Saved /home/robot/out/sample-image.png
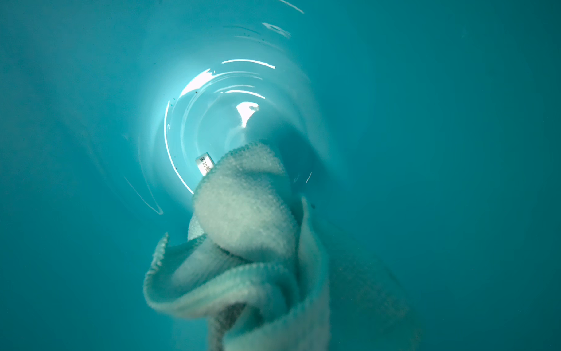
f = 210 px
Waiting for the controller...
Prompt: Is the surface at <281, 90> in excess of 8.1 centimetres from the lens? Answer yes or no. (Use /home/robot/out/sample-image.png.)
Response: yes

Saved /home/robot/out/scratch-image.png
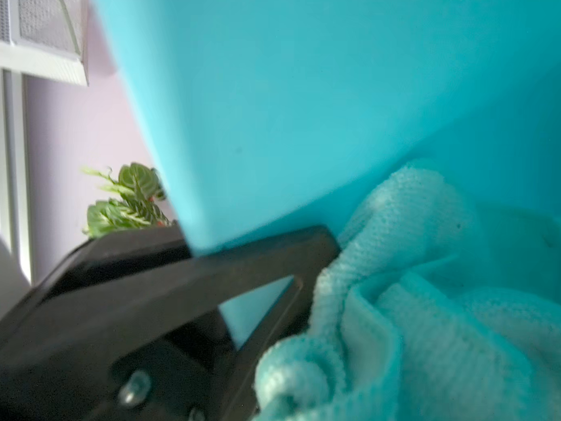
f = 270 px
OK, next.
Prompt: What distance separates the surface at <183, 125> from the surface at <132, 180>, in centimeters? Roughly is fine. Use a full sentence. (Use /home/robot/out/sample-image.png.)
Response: The vector from the surface at <183, 125> to the surface at <132, 180> has a length of 5 centimetres.

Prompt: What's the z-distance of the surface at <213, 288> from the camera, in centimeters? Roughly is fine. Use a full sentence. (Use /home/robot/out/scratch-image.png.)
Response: The range from the camera to the surface at <213, 288> is 7 centimetres.

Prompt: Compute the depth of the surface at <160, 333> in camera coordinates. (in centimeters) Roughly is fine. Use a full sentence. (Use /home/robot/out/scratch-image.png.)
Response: The picture puts the surface at <160, 333> at a depth of 7 centimetres.

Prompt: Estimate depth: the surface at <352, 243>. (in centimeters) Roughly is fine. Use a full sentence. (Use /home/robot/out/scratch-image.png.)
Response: The camera sees the surface at <352, 243> at a depth of 8 centimetres.

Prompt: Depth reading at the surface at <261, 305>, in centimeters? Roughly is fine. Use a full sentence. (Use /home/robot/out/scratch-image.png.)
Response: The picture puts the surface at <261, 305> at a depth of 8 centimetres.

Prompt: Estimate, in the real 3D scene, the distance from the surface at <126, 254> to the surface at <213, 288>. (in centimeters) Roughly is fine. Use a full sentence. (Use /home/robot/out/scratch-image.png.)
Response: The actual distance between the surface at <126, 254> and the surface at <213, 288> is close to 3 centimetres.

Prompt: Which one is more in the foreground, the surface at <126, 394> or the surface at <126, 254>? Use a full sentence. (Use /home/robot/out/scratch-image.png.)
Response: Between the surface at <126, 394> and the surface at <126, 254>, the lens is nearest to the surface at <126, 394>.

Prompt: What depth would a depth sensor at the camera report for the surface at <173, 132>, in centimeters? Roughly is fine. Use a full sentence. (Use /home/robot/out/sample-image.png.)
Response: The range from the camera to the surface at <173, 132> is 14 centimetres.

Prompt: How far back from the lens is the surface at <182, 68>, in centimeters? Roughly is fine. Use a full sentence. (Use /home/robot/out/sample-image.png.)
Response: The range from the camera to the surface at <182, 68> is 12 centimetres.

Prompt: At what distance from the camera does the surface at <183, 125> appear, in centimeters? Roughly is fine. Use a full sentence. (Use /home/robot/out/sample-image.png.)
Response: The estimated depth of the surface at <183, 125> from the camera is 14 centimetres.

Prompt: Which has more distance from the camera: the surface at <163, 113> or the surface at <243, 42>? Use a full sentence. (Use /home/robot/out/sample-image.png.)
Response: Of the two, the surface at <243, 42> and the surface at <163, 113>, the farther is the surface at <163, 113>.

